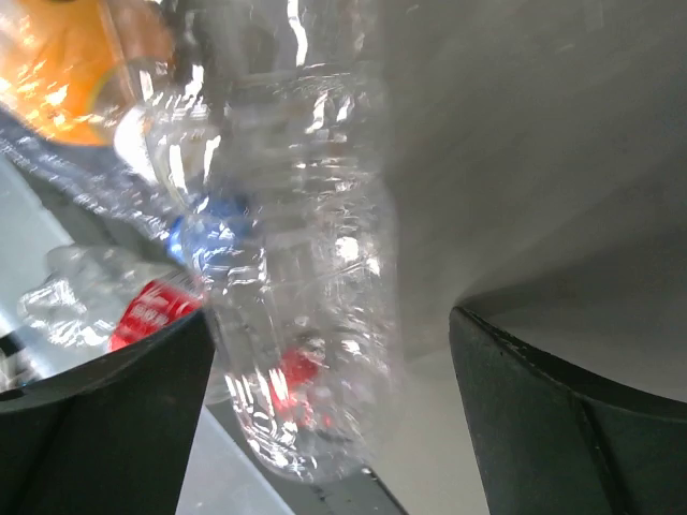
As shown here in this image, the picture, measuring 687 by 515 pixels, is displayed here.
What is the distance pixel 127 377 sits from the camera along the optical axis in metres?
0.087

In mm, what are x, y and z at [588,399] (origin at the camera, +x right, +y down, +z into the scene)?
(42, 24, 71)

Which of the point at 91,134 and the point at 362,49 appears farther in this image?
the point at 91,134

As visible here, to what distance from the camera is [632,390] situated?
8.1 cm

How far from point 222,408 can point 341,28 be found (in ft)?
0.839

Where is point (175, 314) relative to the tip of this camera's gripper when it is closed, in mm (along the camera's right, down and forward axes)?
(-76, 6, 51)

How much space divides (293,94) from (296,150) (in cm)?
1.6

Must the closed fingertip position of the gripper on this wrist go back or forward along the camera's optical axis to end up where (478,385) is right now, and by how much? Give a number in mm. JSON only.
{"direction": "back", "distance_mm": 29}

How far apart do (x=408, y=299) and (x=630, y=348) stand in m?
0.071

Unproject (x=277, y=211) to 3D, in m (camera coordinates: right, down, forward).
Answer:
(-0.020, -0.015, 0.130)

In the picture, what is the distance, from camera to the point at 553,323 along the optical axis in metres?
0.130

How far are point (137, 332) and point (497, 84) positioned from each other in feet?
0.585

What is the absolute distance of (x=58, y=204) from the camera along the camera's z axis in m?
0.288

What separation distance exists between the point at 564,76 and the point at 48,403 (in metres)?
0.125

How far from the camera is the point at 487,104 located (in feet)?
0.364

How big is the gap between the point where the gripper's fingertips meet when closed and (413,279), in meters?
0.032

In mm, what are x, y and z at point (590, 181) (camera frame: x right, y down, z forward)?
(63, -20, 106)

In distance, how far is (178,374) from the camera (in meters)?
0.114

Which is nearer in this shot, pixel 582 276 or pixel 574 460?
pixel 574 460

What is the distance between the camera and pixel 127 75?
13.0cm

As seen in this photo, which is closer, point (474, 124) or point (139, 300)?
point (474, 124)

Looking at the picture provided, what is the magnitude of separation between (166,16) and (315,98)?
49mm

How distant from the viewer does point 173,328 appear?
0.121 m

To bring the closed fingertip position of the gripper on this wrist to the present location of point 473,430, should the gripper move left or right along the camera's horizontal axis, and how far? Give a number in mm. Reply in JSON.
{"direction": "right", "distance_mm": 43}

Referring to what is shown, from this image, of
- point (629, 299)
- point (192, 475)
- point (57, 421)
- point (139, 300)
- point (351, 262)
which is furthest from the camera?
point (192, 475)

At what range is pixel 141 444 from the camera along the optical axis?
93 millimetres

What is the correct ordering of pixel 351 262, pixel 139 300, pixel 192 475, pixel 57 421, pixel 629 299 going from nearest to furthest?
1. pixel 57 421
2. pixel 629 299
3. pixel 351 262
4. pixel 139 300
5. pixel 192 475
